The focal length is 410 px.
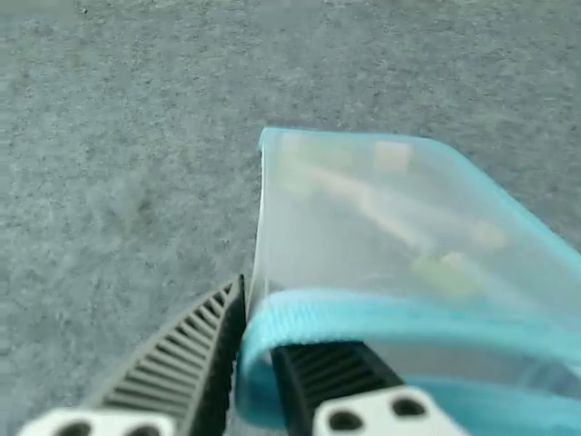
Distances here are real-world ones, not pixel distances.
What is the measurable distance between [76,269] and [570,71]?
393 millimetres

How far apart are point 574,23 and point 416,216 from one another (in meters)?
0.286

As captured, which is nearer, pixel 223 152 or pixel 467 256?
pixel 467 256

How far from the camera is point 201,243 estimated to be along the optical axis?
0.253m

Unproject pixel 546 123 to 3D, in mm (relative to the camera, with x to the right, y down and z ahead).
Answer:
(188, -70, 300)

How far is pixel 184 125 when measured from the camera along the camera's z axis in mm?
307

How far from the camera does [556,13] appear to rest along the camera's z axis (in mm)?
372

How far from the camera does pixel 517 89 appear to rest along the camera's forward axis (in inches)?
12.60

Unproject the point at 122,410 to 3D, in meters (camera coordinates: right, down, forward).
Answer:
(-0.030, 0.035, 0.075)

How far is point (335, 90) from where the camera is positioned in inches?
12.78

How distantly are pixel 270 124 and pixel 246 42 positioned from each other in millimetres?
102

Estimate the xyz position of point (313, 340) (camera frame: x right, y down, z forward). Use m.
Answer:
(0.006, 0.028, 0.094)

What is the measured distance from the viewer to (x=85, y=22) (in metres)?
0.379

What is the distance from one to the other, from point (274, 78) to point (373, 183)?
14.1 centimetres

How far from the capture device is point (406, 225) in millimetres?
227

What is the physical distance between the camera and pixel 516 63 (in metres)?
0.337

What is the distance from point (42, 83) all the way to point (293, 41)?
0.694 ft

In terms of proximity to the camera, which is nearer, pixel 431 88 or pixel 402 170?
pixel 402 170

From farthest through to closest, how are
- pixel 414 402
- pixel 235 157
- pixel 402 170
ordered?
pixel 235 157 → pixel 402 170 → pixel 414 402

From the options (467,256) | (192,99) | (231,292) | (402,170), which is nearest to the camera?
(231,292)

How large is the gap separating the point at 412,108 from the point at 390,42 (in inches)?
3.21

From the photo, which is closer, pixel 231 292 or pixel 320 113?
pixel 231 292

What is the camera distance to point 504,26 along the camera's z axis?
0.363m
